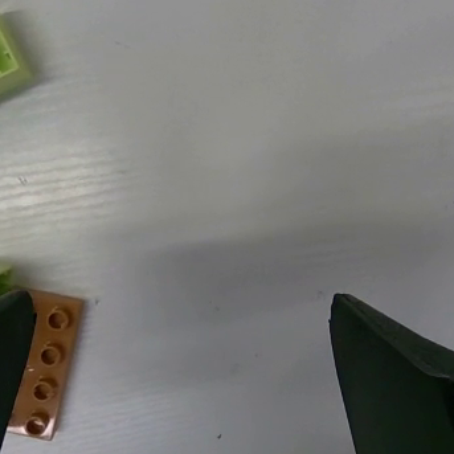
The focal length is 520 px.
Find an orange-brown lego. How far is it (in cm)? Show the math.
Pixel: (60, 313)
Edge pixels: (32, 435), (56, 294)
Span in pixels = √((56 - 32)² + (435 - 294)²) = 143 px
Real span ≈ 6.3 cm
Distance = focal length · real span / span in pixels = 520 · 6.3 / 143 = 22.9 cm
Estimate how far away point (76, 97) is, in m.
0.22
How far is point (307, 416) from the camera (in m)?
0.24
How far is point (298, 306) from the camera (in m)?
0.24
